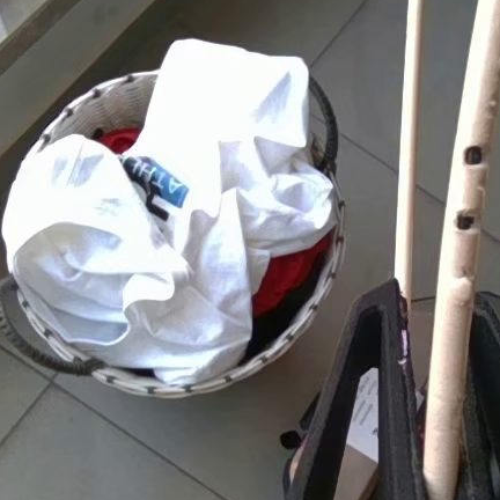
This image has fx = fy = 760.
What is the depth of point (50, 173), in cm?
71.8
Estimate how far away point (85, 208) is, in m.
0.72
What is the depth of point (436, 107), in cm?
131.7
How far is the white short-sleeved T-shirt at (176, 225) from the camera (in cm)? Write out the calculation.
True size ≈ 33.6 cm
Edges: (47, 324), (307, 126)
Size in the image = sqrt((307 - 47)^2 + (324 - 126)^2) = 327 px
Depth = focal length * true size / size in the image = 760 * 33.6 / 327 = 78.1 cm
